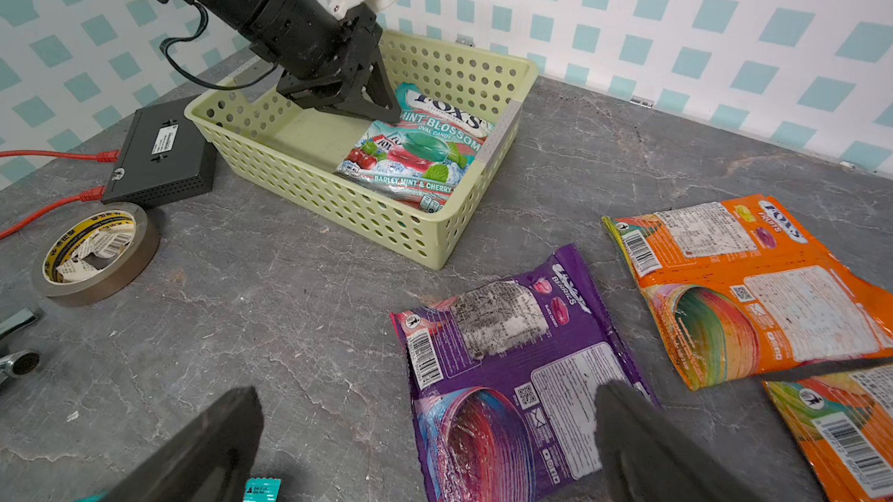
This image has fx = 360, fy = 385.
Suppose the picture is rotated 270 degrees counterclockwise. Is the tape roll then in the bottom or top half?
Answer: top
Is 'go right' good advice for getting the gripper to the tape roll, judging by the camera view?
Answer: no
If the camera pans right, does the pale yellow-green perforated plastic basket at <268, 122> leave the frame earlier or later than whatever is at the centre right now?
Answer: earlier
